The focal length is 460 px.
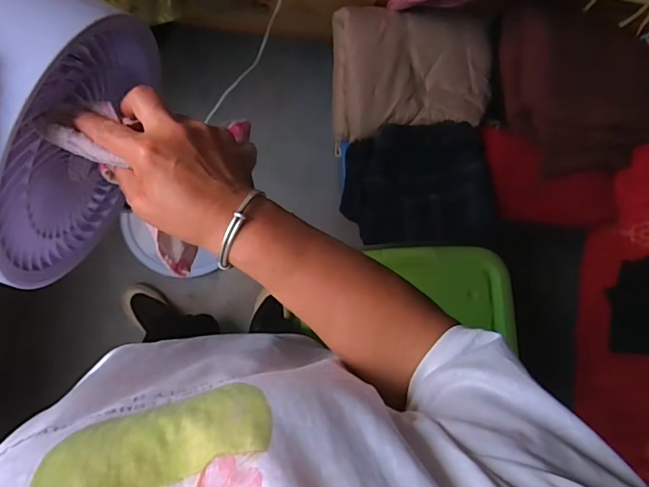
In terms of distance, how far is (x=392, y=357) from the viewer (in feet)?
1.059

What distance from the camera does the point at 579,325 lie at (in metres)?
1.094

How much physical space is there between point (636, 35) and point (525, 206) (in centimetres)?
45.6

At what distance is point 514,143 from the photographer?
36.33 inches

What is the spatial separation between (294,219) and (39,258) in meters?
0.249

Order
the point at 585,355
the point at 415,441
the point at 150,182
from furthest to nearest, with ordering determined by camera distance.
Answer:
the point at 585,355 > the point at 150,182 > the point at 415,441

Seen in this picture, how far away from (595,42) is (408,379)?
0.900 metres

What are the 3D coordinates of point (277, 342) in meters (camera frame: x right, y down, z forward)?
(-0.046, 0.097, 0.454)

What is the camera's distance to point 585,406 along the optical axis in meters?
1.039

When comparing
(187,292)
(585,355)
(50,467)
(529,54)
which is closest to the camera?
(50,467)

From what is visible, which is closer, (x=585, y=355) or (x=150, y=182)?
(x=150, y=182)

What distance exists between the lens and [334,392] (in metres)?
0.260

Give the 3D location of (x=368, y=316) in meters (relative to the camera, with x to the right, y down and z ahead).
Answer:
(0.031, 0.051, 0.318)

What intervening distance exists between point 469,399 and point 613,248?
0.908 meters

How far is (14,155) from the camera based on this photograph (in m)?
0.316

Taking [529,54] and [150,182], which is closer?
[150,182]

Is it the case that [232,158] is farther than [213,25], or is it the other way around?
[213,25]

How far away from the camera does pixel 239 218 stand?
31.0 cm

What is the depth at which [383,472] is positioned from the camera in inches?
8.29

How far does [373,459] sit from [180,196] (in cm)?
20.1

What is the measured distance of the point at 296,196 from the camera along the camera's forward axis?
1.307 m

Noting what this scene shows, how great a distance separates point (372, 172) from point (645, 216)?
0.578m

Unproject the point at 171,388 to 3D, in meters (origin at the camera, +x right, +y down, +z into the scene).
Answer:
(-0.103, 0.097, 0.312)
